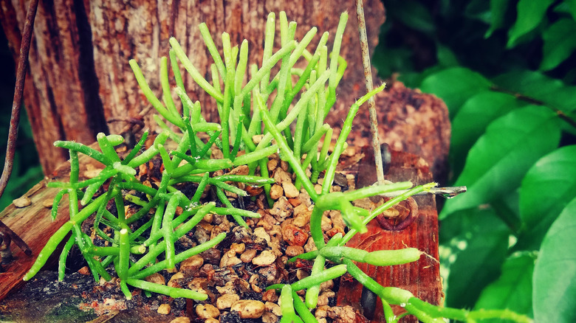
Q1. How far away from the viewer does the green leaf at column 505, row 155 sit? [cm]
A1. Approx. 30.4 centimetres.

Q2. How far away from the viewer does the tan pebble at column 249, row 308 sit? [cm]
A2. Approx. 20.5 centimetres.

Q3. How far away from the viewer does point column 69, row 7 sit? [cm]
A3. Approx. 32.0 centimetres.

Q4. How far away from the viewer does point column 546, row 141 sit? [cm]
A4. Approx. 30.7 centimetres.

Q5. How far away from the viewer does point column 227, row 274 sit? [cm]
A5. Approx. 22.0 centimetres.

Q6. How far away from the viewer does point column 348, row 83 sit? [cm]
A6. Approx. 39.6 centimetres.

